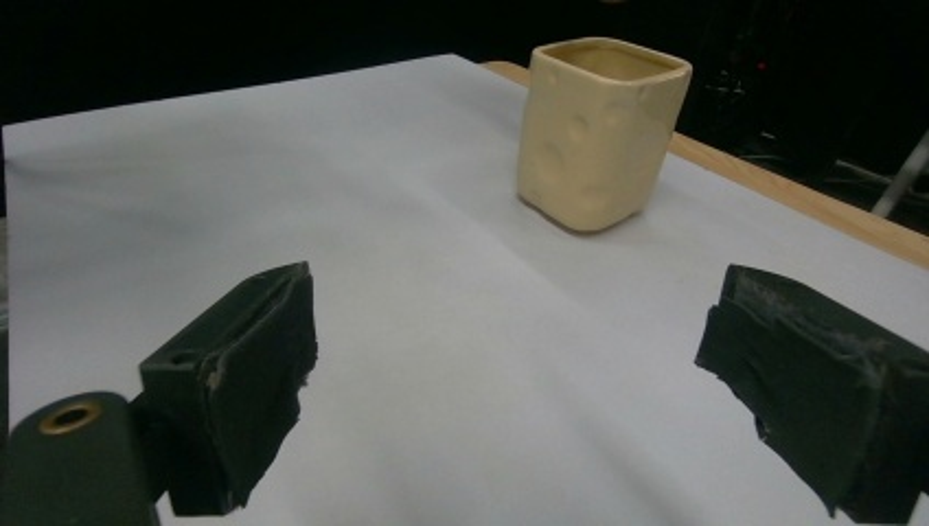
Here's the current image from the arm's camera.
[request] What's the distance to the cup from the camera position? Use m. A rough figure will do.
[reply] Estimated at 0.27 meters.
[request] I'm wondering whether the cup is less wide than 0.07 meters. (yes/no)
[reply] no
